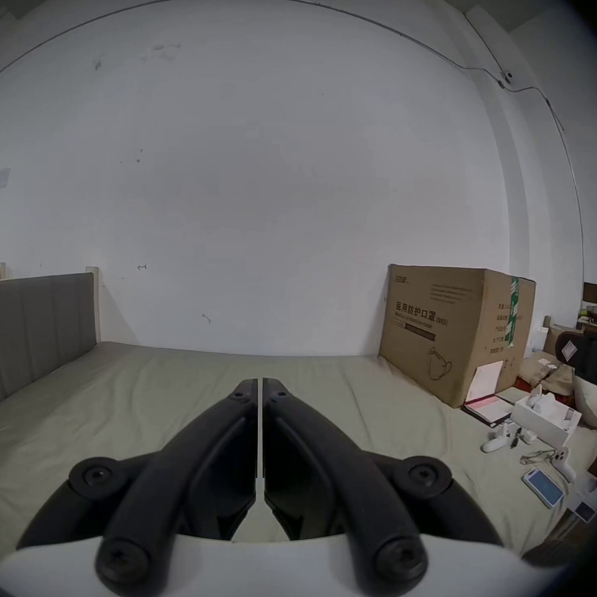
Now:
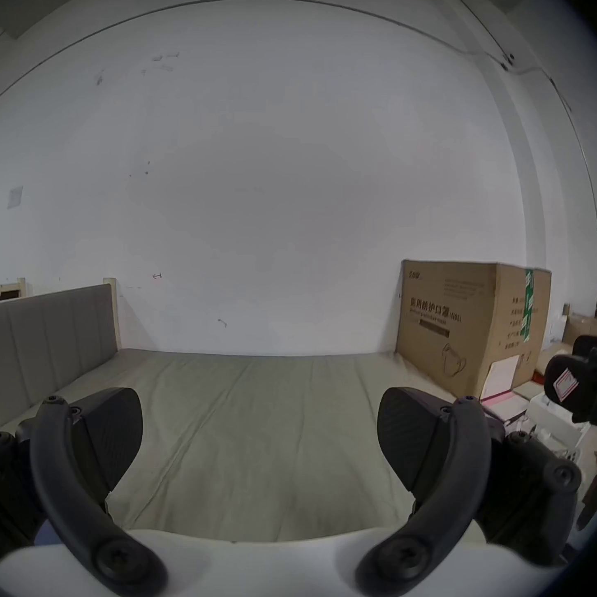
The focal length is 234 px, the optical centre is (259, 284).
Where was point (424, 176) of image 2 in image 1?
[414, 184]
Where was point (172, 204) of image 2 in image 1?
[162, 194]
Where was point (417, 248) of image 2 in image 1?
[402, 253]
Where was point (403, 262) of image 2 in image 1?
[390, 266]
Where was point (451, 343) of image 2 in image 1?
[436, 347]
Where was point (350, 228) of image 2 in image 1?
[340, 230]
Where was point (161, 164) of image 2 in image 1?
[154, 153]
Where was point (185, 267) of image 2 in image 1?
[171, 259]
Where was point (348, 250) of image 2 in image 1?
[337, 252]
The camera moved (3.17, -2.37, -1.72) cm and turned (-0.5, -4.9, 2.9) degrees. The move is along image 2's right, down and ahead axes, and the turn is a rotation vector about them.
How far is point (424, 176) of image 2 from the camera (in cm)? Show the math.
Match in image 1: (414, 184)
Lens distortion: too large to triangulate
Depth ≈ 102.4 cm
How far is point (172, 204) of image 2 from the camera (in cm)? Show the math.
Match in image 1: (162, 194)
Lens distortion: too large to triangulate
Depth ≈ 106.4 cm
